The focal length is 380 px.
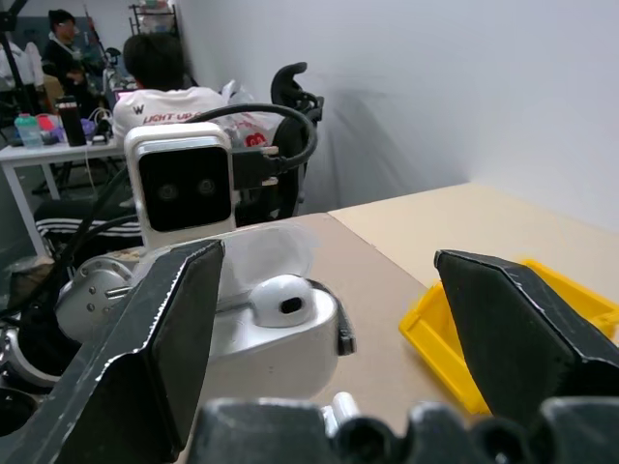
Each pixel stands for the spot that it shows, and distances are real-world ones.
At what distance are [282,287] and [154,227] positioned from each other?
0.075 metres

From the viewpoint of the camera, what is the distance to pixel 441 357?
350 mm

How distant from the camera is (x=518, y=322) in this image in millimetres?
69

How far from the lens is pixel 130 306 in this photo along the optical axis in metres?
0.064

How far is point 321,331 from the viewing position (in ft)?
0.416

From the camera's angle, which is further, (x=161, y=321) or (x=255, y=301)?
(x=255, y=301)

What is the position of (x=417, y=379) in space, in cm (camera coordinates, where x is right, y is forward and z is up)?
(10.8, 36.7, -14.4)

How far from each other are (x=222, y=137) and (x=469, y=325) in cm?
13.2

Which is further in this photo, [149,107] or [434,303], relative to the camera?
[149,107]

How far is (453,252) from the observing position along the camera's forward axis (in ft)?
0.323

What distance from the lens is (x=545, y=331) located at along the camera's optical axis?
63 mm

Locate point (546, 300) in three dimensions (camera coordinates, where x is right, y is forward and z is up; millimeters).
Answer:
(43, 67, -12)

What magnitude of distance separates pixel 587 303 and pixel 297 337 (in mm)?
370

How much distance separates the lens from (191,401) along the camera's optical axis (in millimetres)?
72

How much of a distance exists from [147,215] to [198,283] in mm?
105

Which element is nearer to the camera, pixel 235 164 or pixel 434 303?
pixel 235 164

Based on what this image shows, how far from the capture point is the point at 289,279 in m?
0.140

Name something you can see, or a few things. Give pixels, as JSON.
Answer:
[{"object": "desk", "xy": [44, 154]}]
